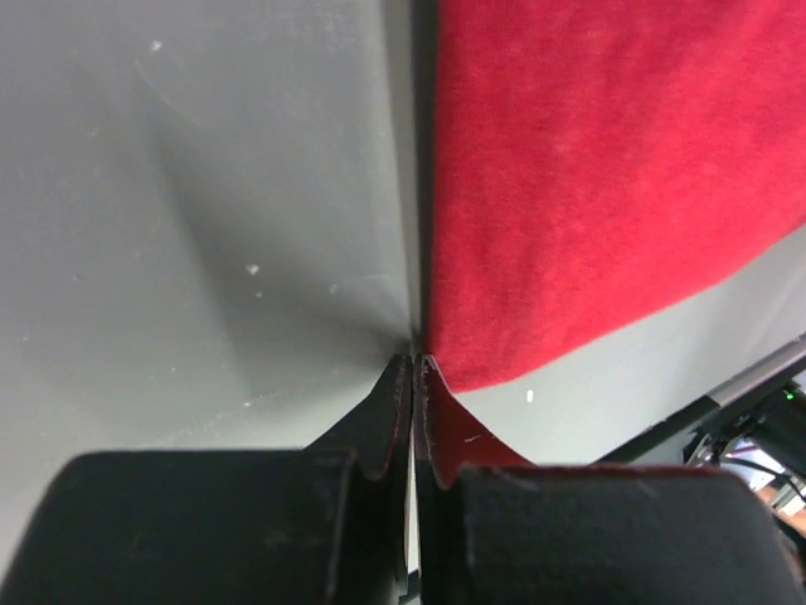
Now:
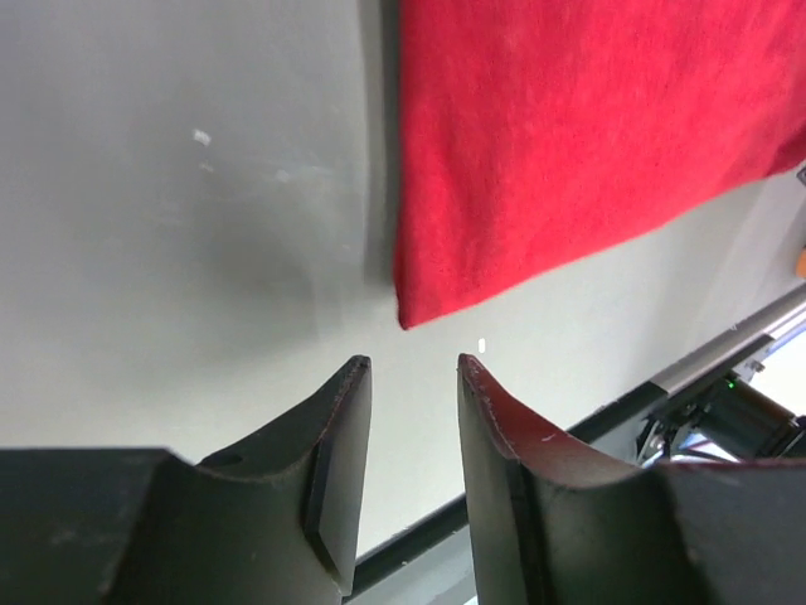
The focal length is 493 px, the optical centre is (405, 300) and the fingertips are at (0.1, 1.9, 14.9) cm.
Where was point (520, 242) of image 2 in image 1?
[559, 327]
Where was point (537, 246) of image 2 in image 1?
[577, 327]
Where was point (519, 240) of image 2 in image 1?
[558, 326]
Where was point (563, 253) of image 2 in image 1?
[607, 326]
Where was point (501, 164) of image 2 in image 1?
[542, 262]
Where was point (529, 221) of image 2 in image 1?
[570, 308]
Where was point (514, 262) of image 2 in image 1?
[551, 344]
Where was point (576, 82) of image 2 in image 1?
[635, 175]
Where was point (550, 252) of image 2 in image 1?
[592, 329]
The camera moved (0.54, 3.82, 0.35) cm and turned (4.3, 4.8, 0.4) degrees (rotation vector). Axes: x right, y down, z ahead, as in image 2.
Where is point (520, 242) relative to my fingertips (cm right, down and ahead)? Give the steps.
In image 1: (559, 327)
Lens distortion: small
Without the rotation = (559, 327) rotated by (-4.3, -4.8, -0.4) degrees = (516, 362)
Disparity in y = 362 - 242 = 120 px
Pixels from centre = 362 - 300 = 62 px
Depth = (focal length * move down - pixels from centre * move ahead) / disparity = (493 * 3.82 - 62 * 0.35) / 120 = (1883.26 - 21.7) / 120 = 1861.56 / 120 = 15.5 cm
Right of the camera = (x - centre x) * depth / focal length = (520 - 405) * 15.5 / 493 = 3.6 cm
Down from the camera = (y - centre y) * depth / focal length = (242 - 300) * 15.5 / 493 = -1.8 cm
From the fingertips = (right, down, depth) - fingertips = (3.6, -1.8, 15.5) - (0.1, 1.9, 14.9) = (3.5, -3.7, 0.6) cm
Is that point where the fingertips would close? no
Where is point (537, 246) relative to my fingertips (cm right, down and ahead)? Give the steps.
In image 1: (577, 327)
Lens distortion: small
Without the rotation = (577, 327) rotated by (-4.3, -4.8, -0.4) degrees = (533, 362)
Disparity in y = 362 - 246 = 116 px
Pixels from centre = 362 - 300 = 62 px
Depth = (focal length * move down - pixels from centre * move ahead) / disparity = (493 * 3.82 - 62 * 0.35) / 116 = (1883.26 - 21.7) / 116 = 1861.56 / 116 = 16.0 cm
Right of the camera = (x - centre x) * depth / focal length = (537 - 405) * 16.0 / 493 = 4.3 cm
Down from the camera = (y - centre y) * depth / focal length = (246 - 300) * 16.0 / 493 = -1.8 cm
From the fingertips = (right, down, depth) - fingertips = (4.3, -1.8, 16.0) - (0.1, 1.9, 14.9) = (4.2, -3.7, 1.1) cm
Is that point where the fingertips would close? no
